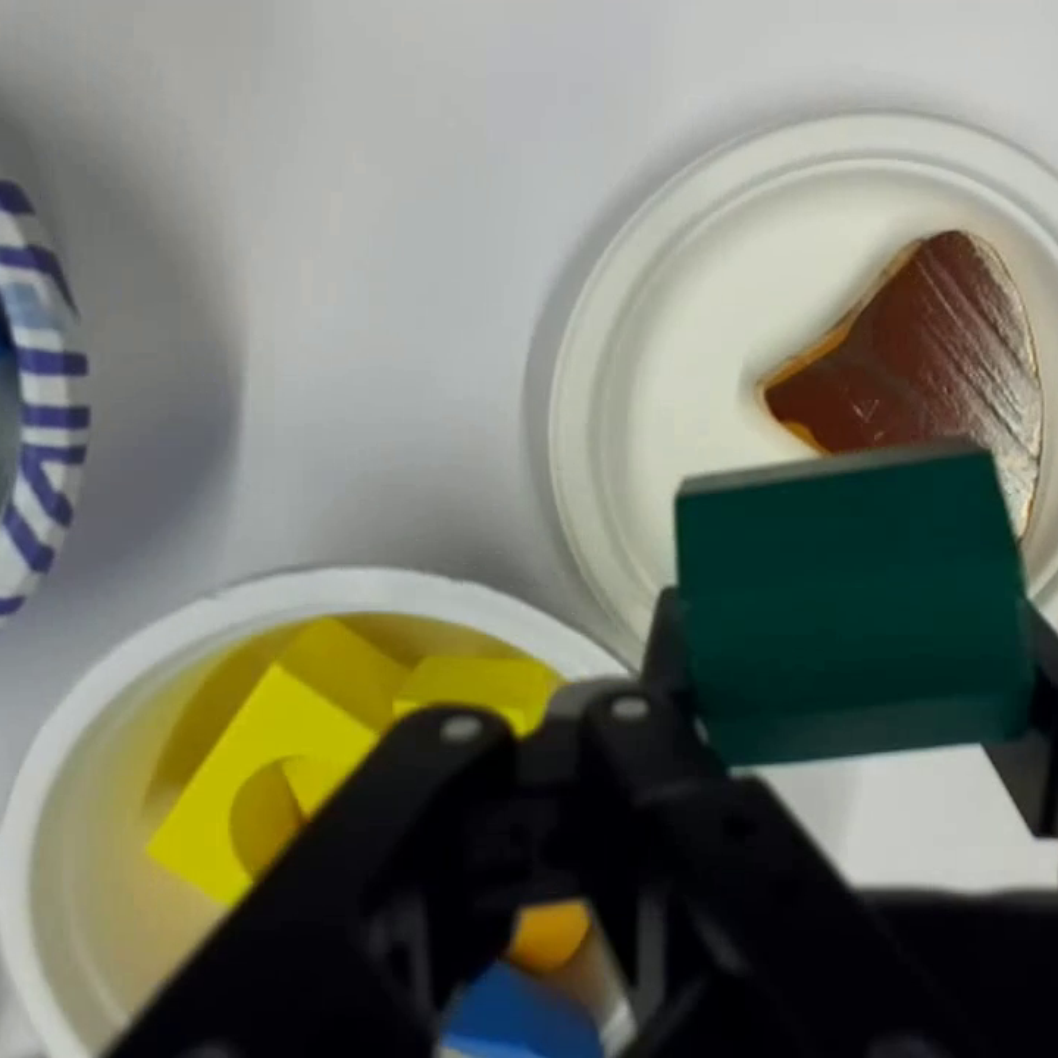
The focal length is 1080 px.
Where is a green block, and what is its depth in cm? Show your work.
Position in the image: (855, 595)
Opposite edges: (681, 623), (1026, 588)
Size in pixels = √((1026 − 681)² + (623 − 588)²) = 347 px
Real size ≈ 4.4 cm
Depth = focal length × real size ÷ size in pixels = 1080 × 4.4 ÷ 347 = 13.7 cm
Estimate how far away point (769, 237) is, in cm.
26.7
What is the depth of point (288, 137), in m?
0.253
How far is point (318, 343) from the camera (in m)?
0.266
